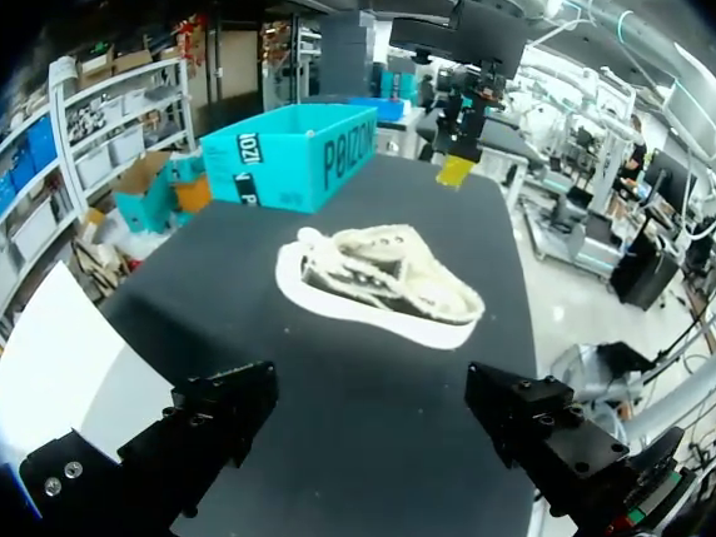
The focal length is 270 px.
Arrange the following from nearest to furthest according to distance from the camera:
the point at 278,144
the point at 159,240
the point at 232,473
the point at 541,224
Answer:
the point at 232,473
the point at 278,144
the point at 159,240
the point at 541,224

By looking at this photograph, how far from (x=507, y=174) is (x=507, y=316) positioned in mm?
1333

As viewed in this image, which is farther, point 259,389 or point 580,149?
point 580,149

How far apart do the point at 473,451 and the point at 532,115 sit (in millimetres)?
5282

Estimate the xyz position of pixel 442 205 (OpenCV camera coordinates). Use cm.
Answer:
(18.2, -13.7, 54.3)

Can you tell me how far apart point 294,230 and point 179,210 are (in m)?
1.570

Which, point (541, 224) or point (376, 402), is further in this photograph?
point (541, 224)

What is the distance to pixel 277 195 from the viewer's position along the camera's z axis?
492mm

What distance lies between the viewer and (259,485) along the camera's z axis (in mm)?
172

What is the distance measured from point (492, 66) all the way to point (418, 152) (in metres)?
1.360

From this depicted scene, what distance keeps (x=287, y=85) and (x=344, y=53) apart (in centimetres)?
244.4

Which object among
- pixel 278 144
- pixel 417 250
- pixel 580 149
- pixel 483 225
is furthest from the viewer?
pixel 580 149

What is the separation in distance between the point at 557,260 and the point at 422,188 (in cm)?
168.2

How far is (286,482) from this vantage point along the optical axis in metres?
0.178

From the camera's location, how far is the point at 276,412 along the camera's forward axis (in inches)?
9.12

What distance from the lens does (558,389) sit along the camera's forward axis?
59 millimetres

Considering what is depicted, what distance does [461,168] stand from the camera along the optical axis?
206 millimetres

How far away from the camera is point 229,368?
26.5cm

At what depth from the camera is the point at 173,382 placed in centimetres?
24.0

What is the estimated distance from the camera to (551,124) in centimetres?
323.2

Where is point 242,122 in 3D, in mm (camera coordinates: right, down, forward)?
(-299, -373, 553)

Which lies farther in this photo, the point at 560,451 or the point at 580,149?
the point at 580,149

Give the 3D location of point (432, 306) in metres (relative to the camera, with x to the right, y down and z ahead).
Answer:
(0.082, 0.041, 0.283)
